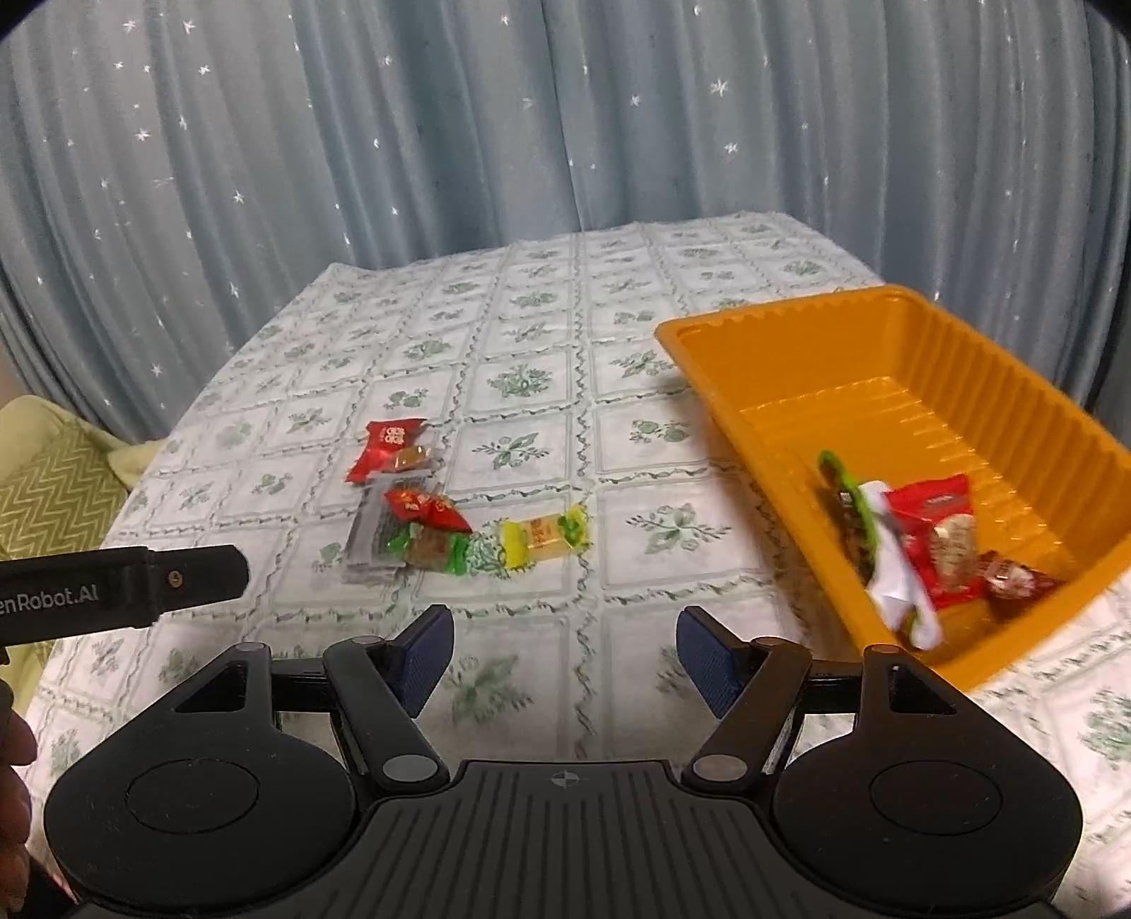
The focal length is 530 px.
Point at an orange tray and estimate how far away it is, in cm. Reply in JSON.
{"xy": [877, 377], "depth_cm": 34.8}
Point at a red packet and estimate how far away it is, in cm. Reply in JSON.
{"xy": [425, 508], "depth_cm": 28.9}
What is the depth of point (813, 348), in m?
0.335
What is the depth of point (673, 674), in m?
0.218
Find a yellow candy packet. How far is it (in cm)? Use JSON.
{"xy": [555, 534], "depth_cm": 28.0}
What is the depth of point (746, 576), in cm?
24.8
